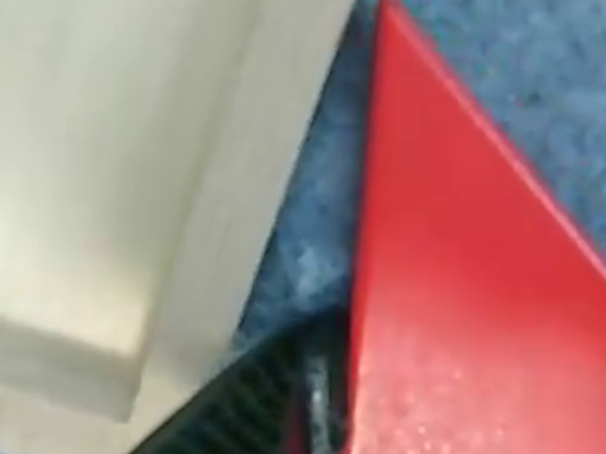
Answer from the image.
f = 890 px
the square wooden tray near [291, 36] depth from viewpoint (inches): 4
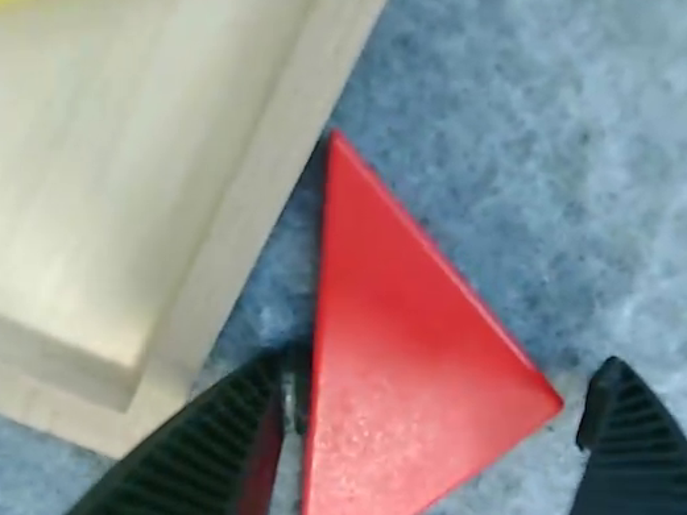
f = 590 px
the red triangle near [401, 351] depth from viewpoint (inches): 4
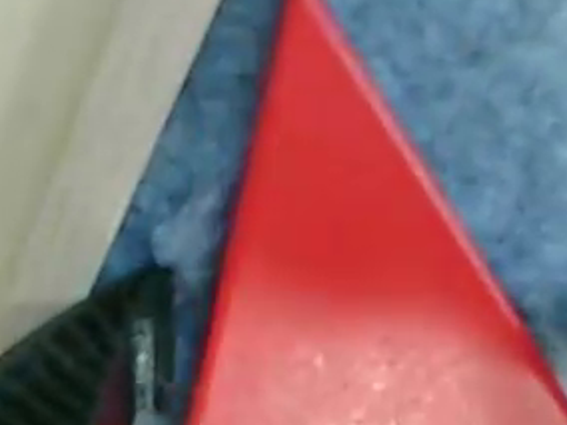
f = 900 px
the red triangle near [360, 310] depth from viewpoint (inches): 4
